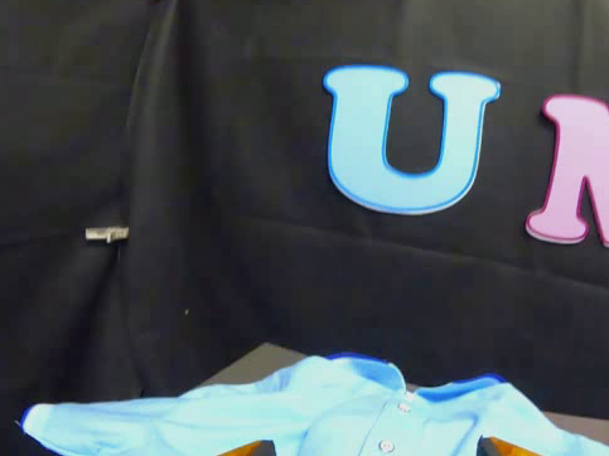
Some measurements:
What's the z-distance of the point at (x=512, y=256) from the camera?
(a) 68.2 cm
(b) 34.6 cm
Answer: a
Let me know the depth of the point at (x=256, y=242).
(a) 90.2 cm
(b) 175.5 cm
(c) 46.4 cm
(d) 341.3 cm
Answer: a
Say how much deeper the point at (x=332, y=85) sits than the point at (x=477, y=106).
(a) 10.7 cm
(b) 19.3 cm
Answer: a
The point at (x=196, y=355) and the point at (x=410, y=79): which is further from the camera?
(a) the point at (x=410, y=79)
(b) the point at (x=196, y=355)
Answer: b
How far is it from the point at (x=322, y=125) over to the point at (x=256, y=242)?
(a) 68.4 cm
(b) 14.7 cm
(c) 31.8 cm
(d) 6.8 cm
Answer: c
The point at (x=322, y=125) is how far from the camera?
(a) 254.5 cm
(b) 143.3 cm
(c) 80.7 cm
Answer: c
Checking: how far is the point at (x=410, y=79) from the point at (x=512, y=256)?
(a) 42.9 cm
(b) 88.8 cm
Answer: a
